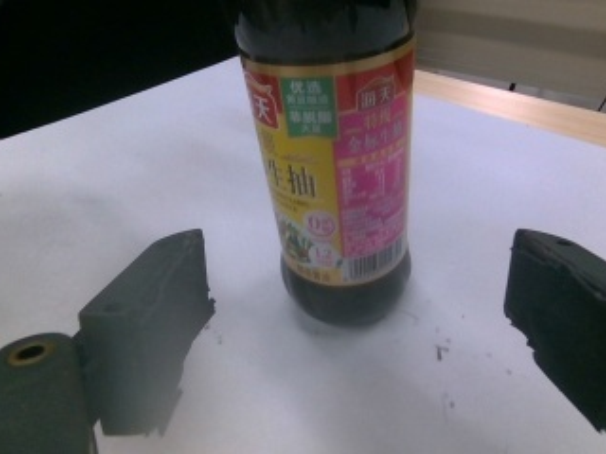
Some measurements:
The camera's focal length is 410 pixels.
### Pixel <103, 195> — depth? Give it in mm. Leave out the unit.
336

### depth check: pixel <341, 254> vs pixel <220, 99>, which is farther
pixel <220, 99>

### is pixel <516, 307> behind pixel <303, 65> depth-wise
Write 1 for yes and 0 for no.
0

